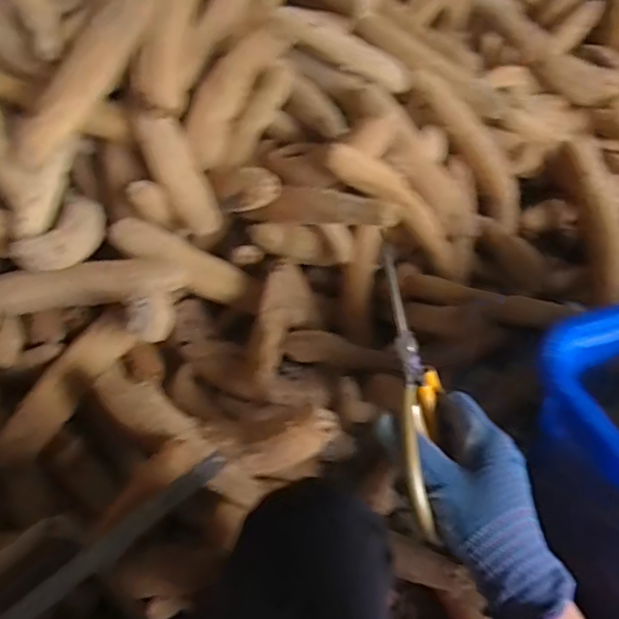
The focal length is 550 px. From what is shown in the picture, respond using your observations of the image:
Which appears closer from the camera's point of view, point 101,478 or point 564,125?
point 101,478

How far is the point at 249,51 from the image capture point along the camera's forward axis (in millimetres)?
1047

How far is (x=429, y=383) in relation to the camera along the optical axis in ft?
1.211

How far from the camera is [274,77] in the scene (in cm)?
108.9

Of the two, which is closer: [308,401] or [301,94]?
[308,401]

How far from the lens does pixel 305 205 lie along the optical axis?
1056 millimetres

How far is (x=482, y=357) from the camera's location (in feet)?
3.465

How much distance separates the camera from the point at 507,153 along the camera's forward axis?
129.7cm

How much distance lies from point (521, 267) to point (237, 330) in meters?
0.641

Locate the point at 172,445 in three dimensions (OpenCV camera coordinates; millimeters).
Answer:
(-199, 198, 791)

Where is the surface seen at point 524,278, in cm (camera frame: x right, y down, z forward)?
(48.2, -6.8, 123.4)

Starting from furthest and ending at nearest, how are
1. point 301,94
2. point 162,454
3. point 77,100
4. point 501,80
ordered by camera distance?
point 501,80 → point 301,94 → point 77,100 → point 162,454

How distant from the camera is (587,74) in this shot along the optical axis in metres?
1.378

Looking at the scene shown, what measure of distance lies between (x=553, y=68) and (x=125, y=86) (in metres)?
1.032

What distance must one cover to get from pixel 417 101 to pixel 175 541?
3.276ft

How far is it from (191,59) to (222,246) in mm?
374

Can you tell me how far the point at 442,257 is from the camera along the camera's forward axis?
110.5 cm

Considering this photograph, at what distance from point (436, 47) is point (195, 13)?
0.547m

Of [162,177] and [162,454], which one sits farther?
[162,177]

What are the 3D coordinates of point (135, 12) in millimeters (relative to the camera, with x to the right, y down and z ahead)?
(-304, -520, 974)

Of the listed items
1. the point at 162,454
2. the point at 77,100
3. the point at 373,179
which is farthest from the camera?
the point at 373,179

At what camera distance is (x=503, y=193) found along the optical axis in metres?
1.270

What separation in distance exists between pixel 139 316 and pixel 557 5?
1.554 m
